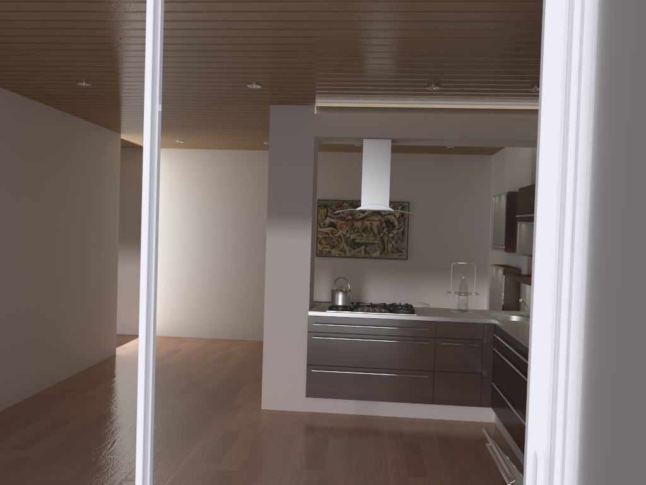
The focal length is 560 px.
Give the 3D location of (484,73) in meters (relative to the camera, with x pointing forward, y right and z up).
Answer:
(3.75, 1.09, 1.13)

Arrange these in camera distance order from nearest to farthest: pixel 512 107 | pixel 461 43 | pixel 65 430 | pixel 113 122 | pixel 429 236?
pixel 461 43 < pixel 65 430 < pixel 512 107 < pixel 113 122 < pixel 429 236

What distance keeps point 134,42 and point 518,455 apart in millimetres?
3808

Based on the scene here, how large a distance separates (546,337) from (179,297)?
712cm

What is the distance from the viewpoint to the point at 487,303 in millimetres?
7649

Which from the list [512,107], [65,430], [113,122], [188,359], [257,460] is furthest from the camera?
[188,359]

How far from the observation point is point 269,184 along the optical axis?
16.2 ft

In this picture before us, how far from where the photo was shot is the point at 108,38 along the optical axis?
10.7 ft

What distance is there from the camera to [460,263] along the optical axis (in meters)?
5.17

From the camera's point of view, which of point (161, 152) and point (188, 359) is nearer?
point (188, 359)

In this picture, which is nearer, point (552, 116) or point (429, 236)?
point (552, 116)

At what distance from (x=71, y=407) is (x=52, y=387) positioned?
0.71 metres

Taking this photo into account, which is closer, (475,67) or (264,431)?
(475,67)

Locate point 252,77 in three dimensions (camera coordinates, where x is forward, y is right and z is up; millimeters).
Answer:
(4035, -512, 1190)

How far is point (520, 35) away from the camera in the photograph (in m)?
3.01

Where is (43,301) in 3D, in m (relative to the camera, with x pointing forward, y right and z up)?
(5.31, -2.65, -0.56)

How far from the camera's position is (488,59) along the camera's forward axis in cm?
345

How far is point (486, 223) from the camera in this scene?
767cm

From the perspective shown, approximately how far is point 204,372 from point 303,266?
206cm

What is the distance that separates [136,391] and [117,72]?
9.91ft

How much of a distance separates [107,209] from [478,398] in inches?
180

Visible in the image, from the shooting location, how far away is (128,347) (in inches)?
286

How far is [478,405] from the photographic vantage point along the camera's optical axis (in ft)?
15.6
